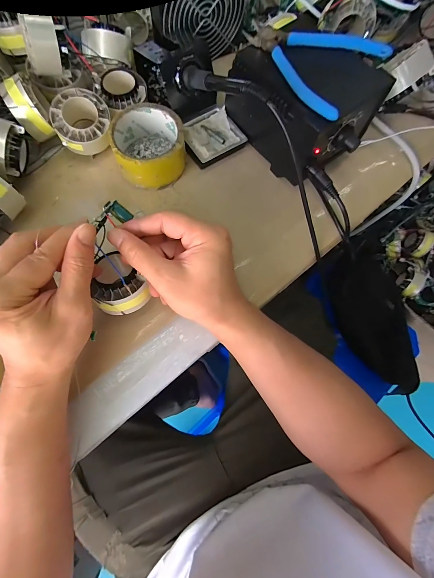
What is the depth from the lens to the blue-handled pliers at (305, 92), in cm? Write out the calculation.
Edge pixels: (250, 41), (340, 115)
Real size across the line of sight ≈ 12.0 cm
Apparent size = sqrt((340 - 250)^2 + (115 - 41)^2) = 117 px
Focal length ≈ 270 px
Depth = focal length * real size / apparent size = 270 * 12.0 / 117 = 27.7 cm
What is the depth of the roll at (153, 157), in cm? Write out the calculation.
Edge pixels: (148, 103), (148, 189)
Real size across the line of sight ≈ 10.5 cm
Apparent size = 189 - 103 = 86 px
Depth = focal length * real size / apparent size = 270 * 10.5 / 86 = 33.0 cm
